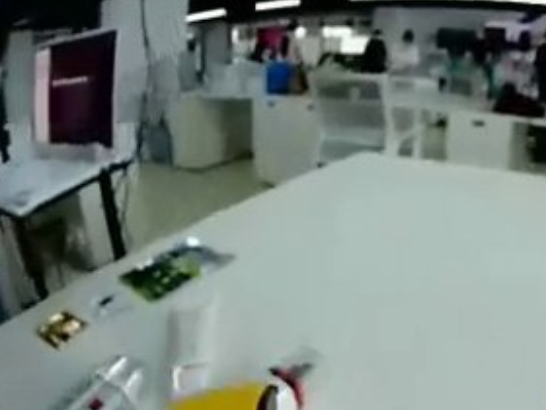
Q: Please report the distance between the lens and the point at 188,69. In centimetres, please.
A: About 415.2 cm.
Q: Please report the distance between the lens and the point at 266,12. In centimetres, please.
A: About 517.6 cm.
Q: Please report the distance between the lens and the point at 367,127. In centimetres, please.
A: About 215.0 cm.
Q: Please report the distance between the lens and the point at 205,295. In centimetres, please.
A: About 55.1 cm.
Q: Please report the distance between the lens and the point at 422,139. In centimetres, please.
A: About 236.4 cm.
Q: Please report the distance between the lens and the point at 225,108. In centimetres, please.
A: About 395.0 cm.
